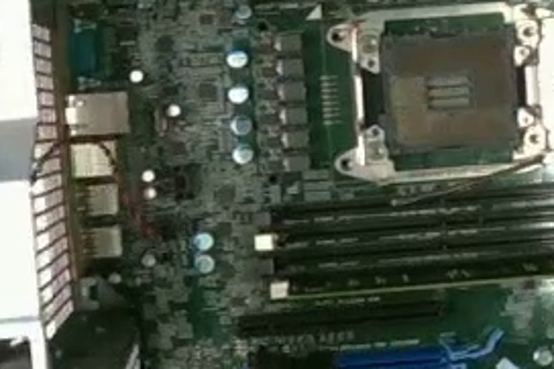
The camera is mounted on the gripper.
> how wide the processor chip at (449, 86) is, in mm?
57 millimeters
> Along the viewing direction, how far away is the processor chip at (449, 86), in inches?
13.7 inches
